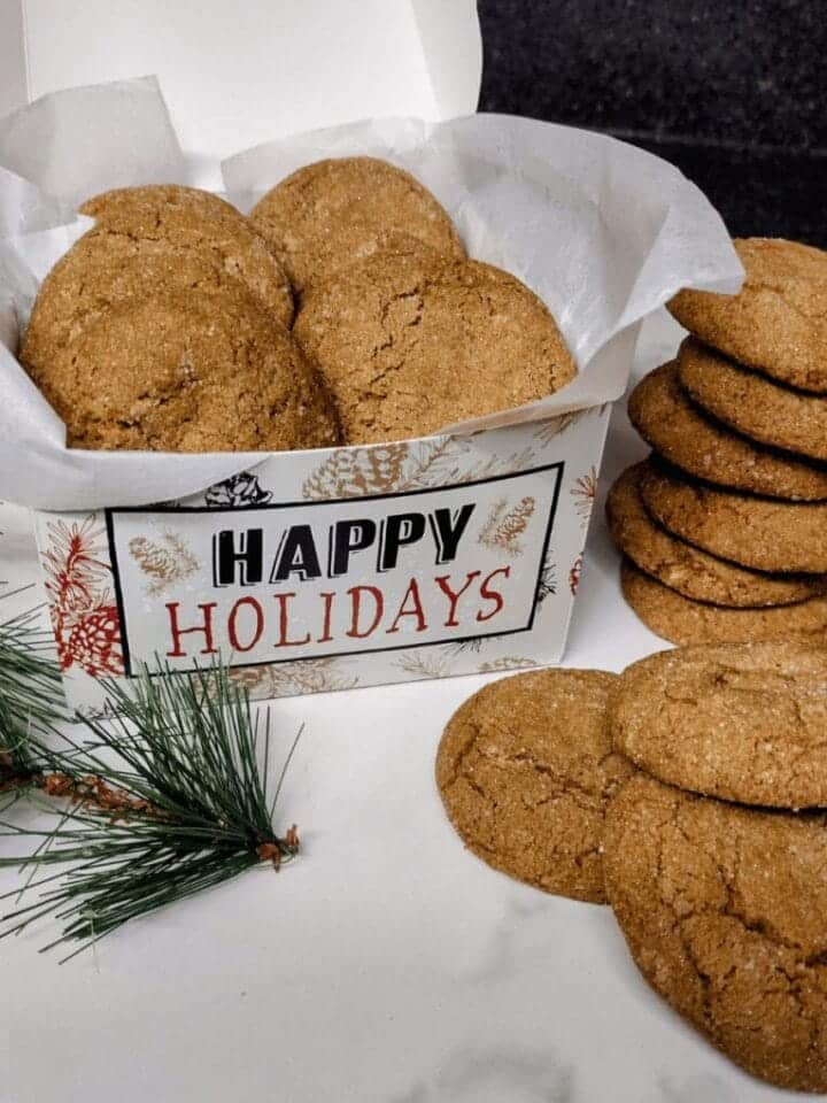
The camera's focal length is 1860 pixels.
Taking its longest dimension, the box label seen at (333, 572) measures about 12.5 cm.
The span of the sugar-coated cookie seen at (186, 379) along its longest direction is 8.1 cm.
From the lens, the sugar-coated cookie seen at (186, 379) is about 50.9 cm away.
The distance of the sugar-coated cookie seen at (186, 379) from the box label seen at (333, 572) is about 7.1 cm.
